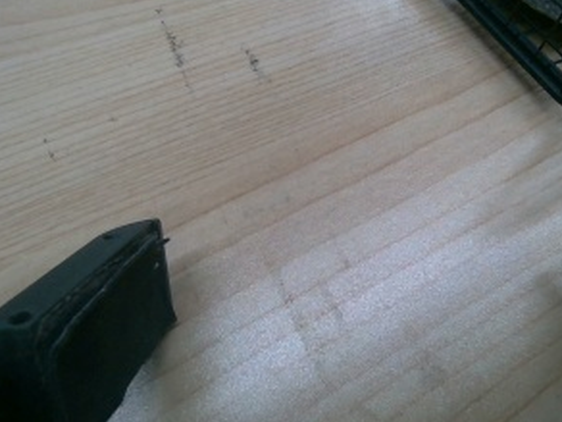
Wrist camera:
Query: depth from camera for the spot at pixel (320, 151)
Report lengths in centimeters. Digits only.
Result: 11.8
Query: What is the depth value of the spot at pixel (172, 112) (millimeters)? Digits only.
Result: 130
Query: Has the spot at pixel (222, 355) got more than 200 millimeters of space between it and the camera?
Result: nope
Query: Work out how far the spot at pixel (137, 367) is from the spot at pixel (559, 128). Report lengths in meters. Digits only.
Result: 0.123
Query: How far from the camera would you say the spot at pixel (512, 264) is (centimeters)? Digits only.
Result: 9.7
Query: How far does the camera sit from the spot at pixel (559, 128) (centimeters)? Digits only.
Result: 11.3
